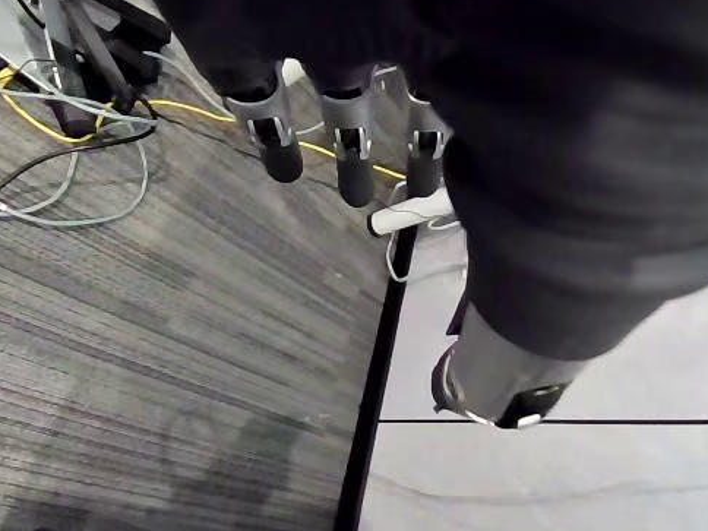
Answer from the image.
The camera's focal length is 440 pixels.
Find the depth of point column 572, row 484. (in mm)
557
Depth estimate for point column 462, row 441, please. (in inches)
27.8
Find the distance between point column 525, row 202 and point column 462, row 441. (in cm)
73.0
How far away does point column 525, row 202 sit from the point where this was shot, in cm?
5.6
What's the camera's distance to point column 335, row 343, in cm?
85.9
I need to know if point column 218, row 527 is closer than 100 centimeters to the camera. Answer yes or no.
yes
